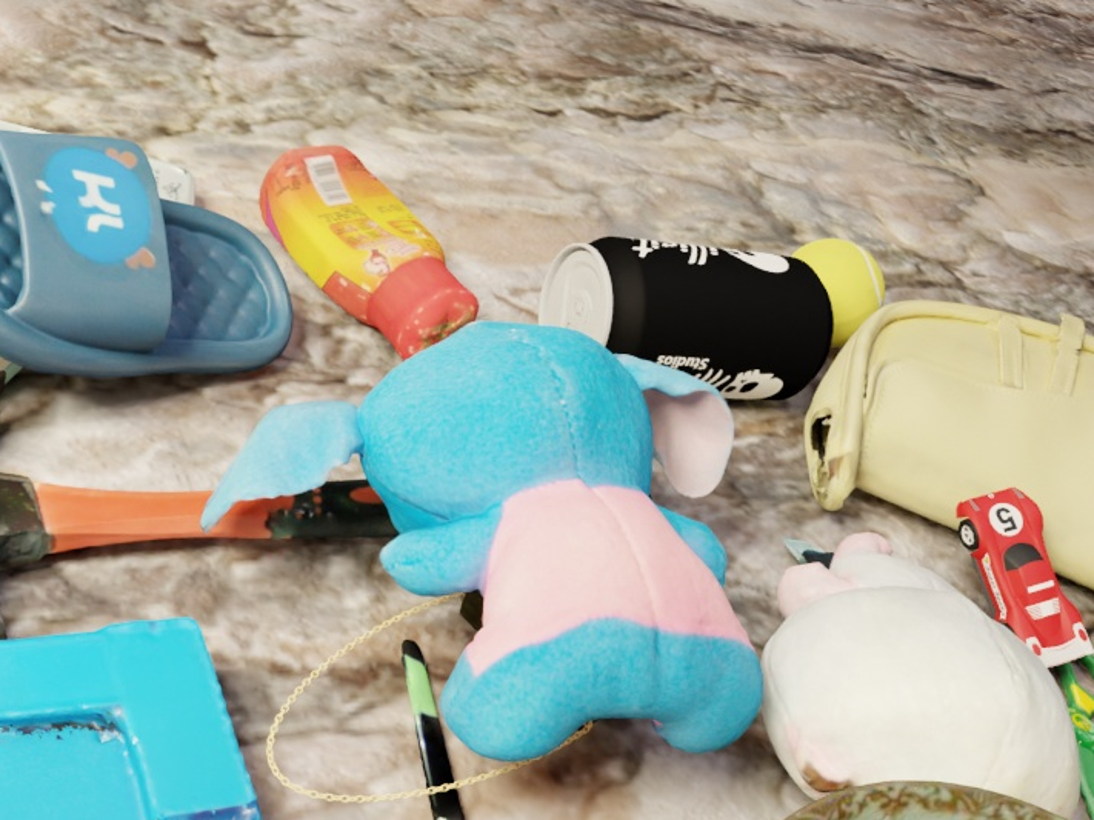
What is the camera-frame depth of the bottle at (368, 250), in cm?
72.3
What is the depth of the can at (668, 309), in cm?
75.7
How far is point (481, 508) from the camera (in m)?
0.491
